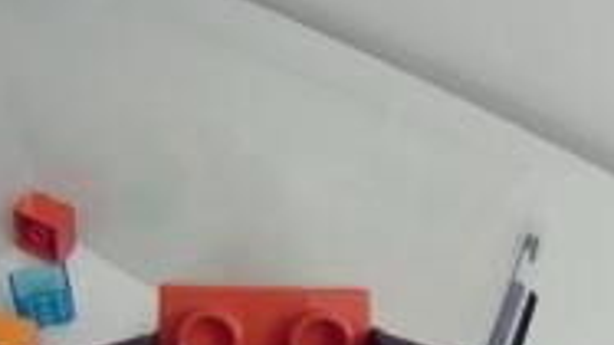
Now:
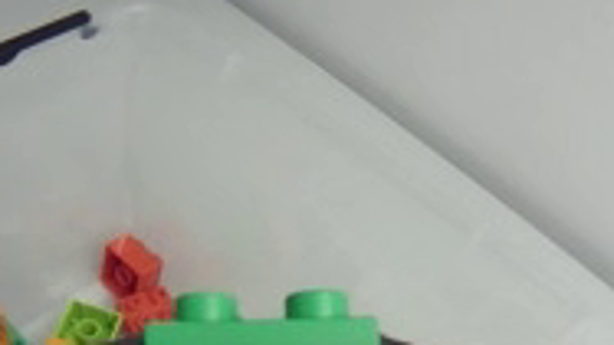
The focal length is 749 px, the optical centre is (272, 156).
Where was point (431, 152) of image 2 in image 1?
[316, 34]
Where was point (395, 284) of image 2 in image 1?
[320, 176]
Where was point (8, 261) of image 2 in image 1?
out of view
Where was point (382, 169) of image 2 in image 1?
[280, 61]
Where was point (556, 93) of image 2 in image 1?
out of view
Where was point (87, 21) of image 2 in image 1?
out of view
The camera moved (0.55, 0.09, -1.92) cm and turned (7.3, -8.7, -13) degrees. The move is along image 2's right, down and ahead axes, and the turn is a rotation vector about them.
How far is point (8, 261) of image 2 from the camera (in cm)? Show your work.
Same point in image 1: out of view, so can't triangulate
Depth ~ 38.6 cm
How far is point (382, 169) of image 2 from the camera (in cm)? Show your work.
Same point in image 1: (280, 61)
Lens distortion: small
With the camera's turn undone = (280, 61) rotated by (-7.3, 8.7, 13) degrees = (404, 173)
Shift in x = 404 - 382 = 22 px
Pixels from centre = 404 - 272 = 132 px
Depth = (focal length * move right - pixels from centre * move ahead) / shift = (749 * 0.55 - 132 * (-1.92)) / 22 = (411.95 - (-253.44)) / 22 = 665.39 / 22 = 30.2 cm
